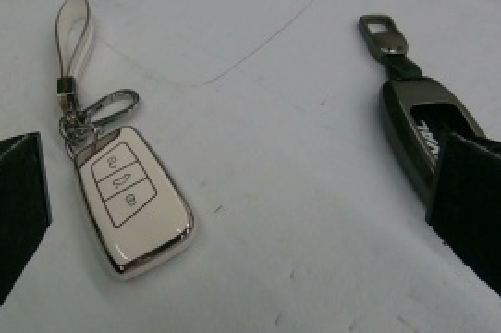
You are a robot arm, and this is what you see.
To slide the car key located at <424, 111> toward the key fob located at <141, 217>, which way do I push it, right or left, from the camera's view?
left
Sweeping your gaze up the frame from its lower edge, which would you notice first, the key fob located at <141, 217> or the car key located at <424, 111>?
the key fob
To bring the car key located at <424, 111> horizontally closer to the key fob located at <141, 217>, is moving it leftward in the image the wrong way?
no
